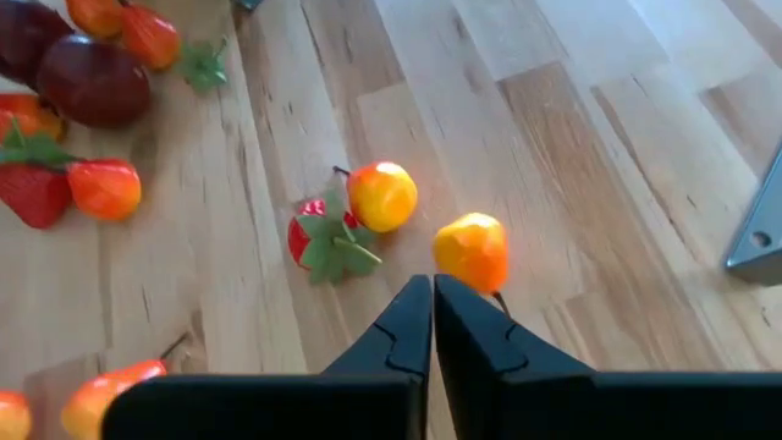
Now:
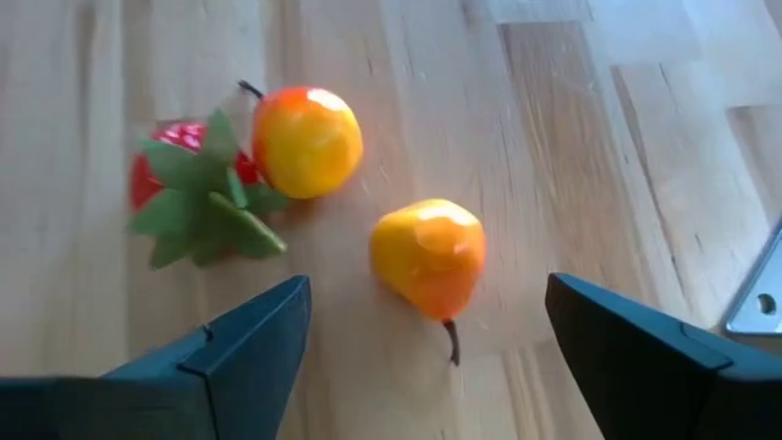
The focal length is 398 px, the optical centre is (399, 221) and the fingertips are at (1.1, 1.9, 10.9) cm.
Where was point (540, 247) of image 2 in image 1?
[557, 231]
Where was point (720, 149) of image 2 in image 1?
[698, 127]
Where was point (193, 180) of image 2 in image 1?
[324, 232]
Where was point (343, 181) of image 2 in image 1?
[409, 215]
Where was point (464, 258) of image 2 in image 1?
[493, 248]
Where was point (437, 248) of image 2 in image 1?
[473, 245]
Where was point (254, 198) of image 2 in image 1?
[358, 236]
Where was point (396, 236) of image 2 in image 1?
[447, 242]
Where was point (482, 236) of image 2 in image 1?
[502, 231]
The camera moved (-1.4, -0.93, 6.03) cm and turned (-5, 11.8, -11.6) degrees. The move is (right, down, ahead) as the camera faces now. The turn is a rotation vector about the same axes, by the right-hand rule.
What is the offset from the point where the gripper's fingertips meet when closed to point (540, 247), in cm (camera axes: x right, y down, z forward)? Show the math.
In image 1: (557, 231)
Lens distortion: small
Corrected for the turn = (557, 231) rotated by (5, -11.8, 11.6) degrees = (467, 219)
Parallax in x = 467 - 540 = -73 px
Pixels from centre = 467 - 399 = 68 px
Depth = (focal length * move right - pixels from centre * move ahead) / parallax = (398 * (-1.4) - 68 * 6.03) / (-73) = (-557.2 - 410.04) / (-73) = -967.24 / (-73) = 13.2 cm
Right of the camera = (x - centre x) * depth / focal length = (540 - 399) * 13.2 / 398 = 4.7 cm
Down from the camera = (y - centre y) * depth / focal length = (247 - 221) * 13.2 / 398 = 0.9 cm
From the fingertips = (right, down, depth) - fingertips = (4.7, 0.9, 13.2) - (1.1, 1.9, 10.9) = (3.6, -1.0, 2.3) cm
Between the fingers? no
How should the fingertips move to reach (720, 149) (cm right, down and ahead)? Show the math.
In image 1: (698, 127)
Lens distortion: small
Corrected for the turn = (698, 127) rotated by (5, -11.8, 11.6) degrees = (604, 152)
Parallax in x = 604 - 720 = -116 px
Pixels from centre = 604 - 399 = 205 px
Depth = (focal length * move right - pixels from centre * move ahead) / parallax = (398 * (-1.4) - 205 * 6.03) / (-116) = (-557.2 - 1236.15) / (-116) = -1793.35 / (-116) = 15.5 cm
Right of the camera ~ 12.7 cm
Down from the camera ~ -2.8 cm
From the fingertips = (right, down, depth) - fingertips = (12.7, -2.8, 15.5) - (1.1, 1.9, 10.9) = (11.6, -4.7, 4.6) cm
Between the fingers? no
